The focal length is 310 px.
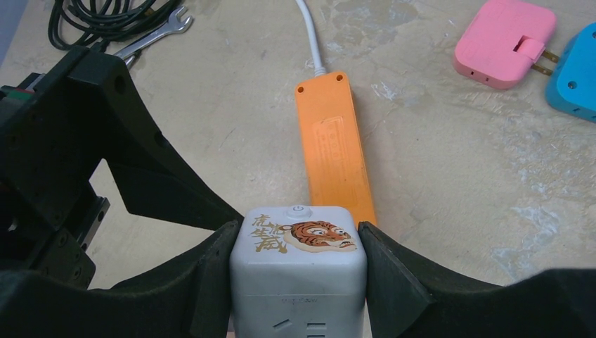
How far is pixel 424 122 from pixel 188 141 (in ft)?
0.81

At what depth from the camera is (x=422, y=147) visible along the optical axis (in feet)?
0.86

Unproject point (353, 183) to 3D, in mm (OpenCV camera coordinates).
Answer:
(39, 8, 244)

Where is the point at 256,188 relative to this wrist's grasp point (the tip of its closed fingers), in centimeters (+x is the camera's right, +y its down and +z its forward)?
(-4.6, -1.1, 15.8)

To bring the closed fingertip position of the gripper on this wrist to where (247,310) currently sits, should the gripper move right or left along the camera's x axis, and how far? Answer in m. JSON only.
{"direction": "left", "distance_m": 0.021}

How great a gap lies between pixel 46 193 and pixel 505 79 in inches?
11.57

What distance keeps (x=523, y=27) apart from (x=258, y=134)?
0.802 feet

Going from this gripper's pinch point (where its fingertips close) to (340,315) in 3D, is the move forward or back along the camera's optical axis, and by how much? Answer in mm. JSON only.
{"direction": "back", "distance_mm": 27}

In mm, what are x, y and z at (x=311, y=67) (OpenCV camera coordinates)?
(8, -107, 309)

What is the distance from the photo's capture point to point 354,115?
0.830ft

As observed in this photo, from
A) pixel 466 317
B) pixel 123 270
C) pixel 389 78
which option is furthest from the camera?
pixel 123 270

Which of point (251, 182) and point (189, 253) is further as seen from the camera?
point (251, 182)

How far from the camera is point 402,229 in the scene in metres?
0.26

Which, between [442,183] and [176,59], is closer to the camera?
[442,183]

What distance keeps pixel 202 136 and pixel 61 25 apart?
13.27 inches

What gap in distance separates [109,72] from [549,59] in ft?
0.99

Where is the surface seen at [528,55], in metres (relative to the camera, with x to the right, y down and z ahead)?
(0.174, -0.091, 0.233)

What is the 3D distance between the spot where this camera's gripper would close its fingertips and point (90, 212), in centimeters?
11.6

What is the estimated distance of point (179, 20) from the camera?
1.238 ft

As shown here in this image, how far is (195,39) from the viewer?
0.37 meters

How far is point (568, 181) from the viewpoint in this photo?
224 millimetres

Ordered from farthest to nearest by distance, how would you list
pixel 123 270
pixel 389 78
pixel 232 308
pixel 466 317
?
pixel 123 270
pixel 389 78
pixel 232 308
pixel 466 317

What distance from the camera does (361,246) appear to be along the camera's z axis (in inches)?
4.99

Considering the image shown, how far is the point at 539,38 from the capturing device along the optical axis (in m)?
0.23

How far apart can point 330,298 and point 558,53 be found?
268 millimetres

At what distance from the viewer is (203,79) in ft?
1.15

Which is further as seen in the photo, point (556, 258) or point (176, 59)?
point (176, 59)
